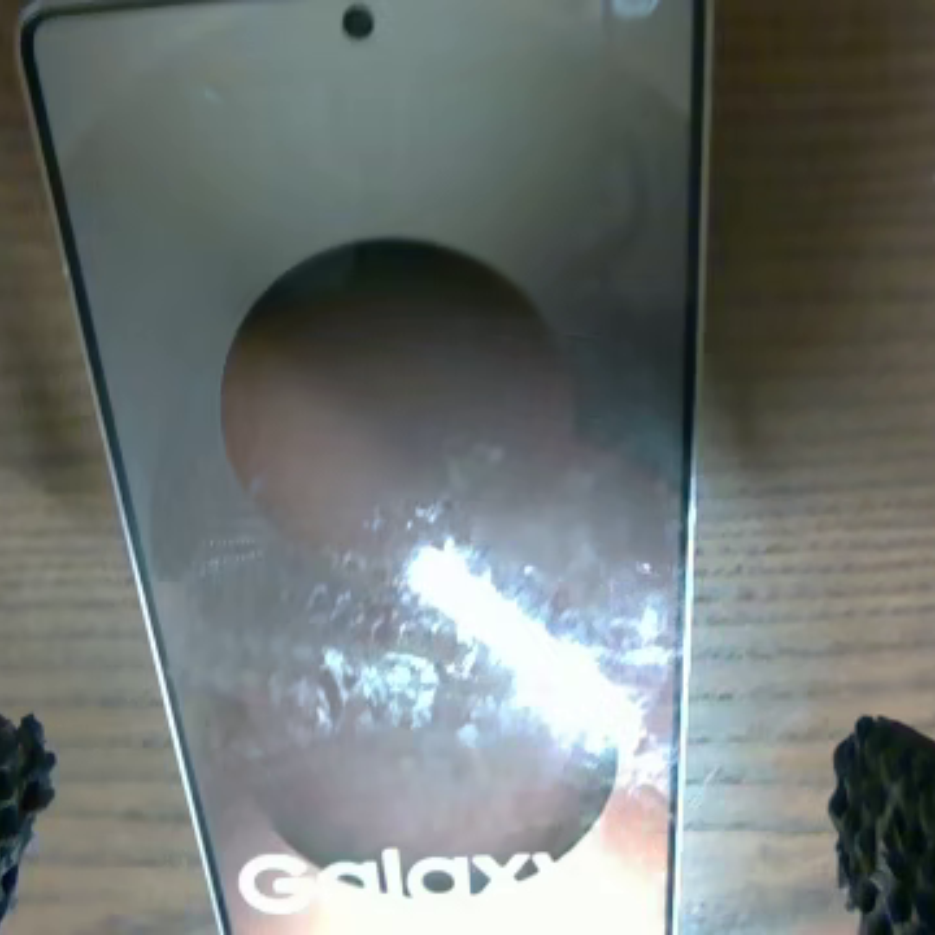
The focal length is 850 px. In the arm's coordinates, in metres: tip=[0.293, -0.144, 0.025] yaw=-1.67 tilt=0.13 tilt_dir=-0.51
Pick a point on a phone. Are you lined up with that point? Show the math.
Phone: at (377, 185)
Where the gripper would land: (425, 650)
Gap right in the image ≈ -0.005 m
Gap up in the image ≈ 0.062 m
Image right, in the arm's axes = (cos(yaw), sin(yaw)) = (cos(-1.67), sin(-1.67)) = (-0.099, -0.995)
Image up, in the arm's axes = (-sin(yaw), cos(yaw)) = (0.995, -0.099)
Move = gap right × image right + gap up × image up = -0.005 × (-0.099, -0.995) + 0.062 × (0.995, -0.099) = (0.062, -0.001) m
Target = tip + move = (0.293, -0.144) + (0.062, -0.001) = (0.355, -0.145) m
Distance to move = √(0.062² + (-0.001)²) = 0.062 m
Lined up (within 0.02 m)? 0.062 ≥ 0.02, so no
